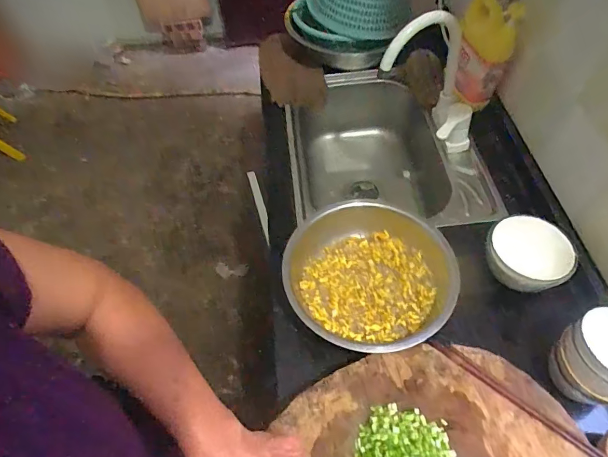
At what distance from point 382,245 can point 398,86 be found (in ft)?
1.673

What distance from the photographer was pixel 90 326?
0.352 m

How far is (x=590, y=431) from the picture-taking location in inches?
24.43

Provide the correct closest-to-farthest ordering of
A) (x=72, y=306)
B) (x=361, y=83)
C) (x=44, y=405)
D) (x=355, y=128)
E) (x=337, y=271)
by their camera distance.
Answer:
(x=72, y=306)
(x=44, y=405)
(x=337, y=271)
(x=361, y=83)
(x=355, y=128)

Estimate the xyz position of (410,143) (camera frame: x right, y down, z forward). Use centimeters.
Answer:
(31.7, -25.4, 120.8)

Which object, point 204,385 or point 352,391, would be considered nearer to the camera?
point 204,385

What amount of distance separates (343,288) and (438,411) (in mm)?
236

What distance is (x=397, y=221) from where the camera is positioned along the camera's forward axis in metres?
0.756

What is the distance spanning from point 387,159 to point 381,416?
0.885 m

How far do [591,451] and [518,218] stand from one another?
358 mm

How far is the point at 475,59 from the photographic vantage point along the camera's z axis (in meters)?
0.910

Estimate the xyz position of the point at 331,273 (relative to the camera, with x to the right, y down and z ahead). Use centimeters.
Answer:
(4.8, 8.1, 71.7)

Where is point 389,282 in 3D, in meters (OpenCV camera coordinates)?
(0.151, 0.094, 0.711)

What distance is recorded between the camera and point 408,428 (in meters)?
0.504

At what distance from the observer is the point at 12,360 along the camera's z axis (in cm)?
35.7

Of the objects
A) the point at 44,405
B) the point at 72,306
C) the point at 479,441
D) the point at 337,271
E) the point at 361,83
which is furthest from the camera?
the point at 361,83

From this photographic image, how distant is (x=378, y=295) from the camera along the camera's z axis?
694 mm

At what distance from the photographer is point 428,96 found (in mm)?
1047

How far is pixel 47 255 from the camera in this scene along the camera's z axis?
33.3cm

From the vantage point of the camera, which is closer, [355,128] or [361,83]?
[361,83]

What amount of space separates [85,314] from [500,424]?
1.672 ft

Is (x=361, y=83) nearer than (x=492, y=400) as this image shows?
No

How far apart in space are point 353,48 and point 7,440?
93.4 cm
